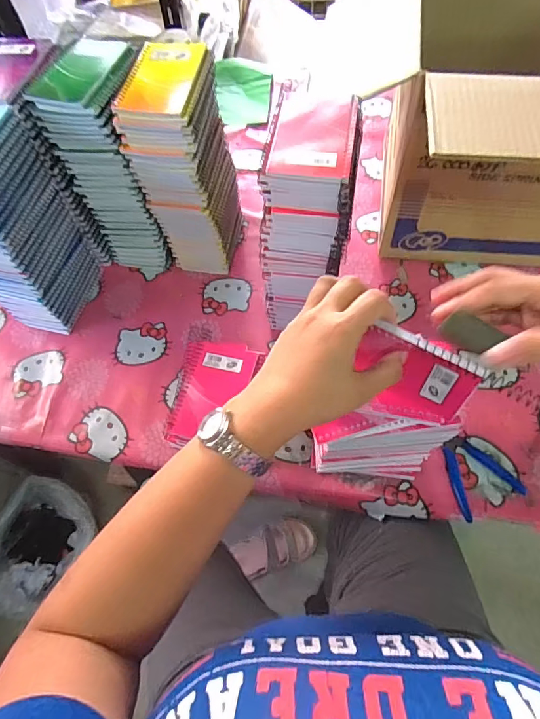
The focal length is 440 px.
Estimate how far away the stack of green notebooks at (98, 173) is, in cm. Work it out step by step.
Edge pixels: (83, 37), (120, 265)
True size ≈ 34.5 cm
Size in the image = √((120 - 83)² + (265 - 37)²) = 231 px
Depth = focal length · true size / size in the image = 440 · 34.5 / 231 = 65.7 cm
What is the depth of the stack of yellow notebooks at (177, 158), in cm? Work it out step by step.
Edge pixels: (152, 42), (199, 272)
True size ≈ 34.5 cm
Size in the image = √((199 - 152)² + (272 - 42)²) = 235 px
Depth = focal length · true size / size in the image = 440 · 34.5 / 235 = 64.6 cm
